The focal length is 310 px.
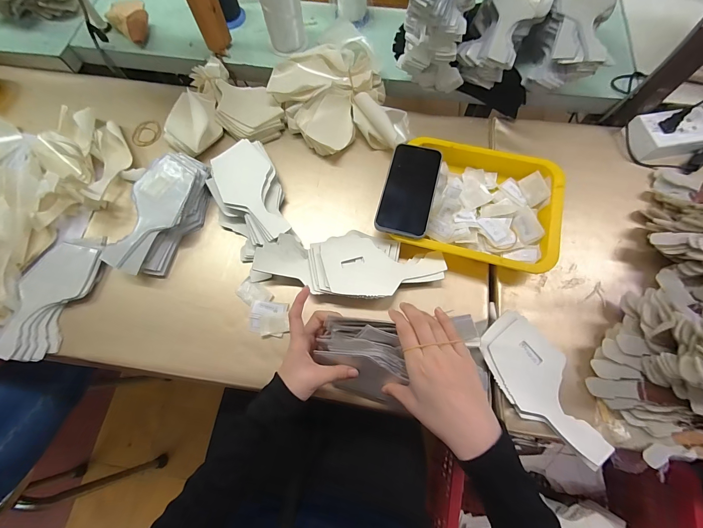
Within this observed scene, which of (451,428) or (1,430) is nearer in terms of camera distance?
(451,428)

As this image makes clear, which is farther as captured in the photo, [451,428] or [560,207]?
[560,207]

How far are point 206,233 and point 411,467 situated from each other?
1.679 feet

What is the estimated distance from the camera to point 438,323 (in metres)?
0.353

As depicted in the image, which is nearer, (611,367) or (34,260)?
(611,367)

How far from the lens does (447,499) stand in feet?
1.726

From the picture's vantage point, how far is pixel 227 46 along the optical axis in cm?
58.7

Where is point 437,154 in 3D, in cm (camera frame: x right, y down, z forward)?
(14.0, -17.7, 49.7)

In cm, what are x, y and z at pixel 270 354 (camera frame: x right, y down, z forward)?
(-12.0, 13.3, 45.3)

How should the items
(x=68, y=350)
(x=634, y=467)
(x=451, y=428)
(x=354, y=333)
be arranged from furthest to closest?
(x=634, y=467) > (x=68, y=350) > (x=354, y=333) > (x=451, y=428)

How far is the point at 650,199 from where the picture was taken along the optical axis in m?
0.511

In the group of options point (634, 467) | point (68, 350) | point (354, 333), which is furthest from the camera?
point (634, 467)

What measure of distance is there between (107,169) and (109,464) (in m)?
0.992

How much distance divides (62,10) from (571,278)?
103.8 cm

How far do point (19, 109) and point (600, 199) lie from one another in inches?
42.01

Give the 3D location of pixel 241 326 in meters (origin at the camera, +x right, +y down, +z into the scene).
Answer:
(-0.164, 0.093, 0.459)

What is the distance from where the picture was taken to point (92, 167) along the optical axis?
20.95 inches

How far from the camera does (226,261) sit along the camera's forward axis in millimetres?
494

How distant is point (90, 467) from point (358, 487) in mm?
1005

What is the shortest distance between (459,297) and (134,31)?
761mm

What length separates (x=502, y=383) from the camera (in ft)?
1.365

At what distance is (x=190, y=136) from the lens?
51.9 centimetres

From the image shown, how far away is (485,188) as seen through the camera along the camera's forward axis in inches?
20.12
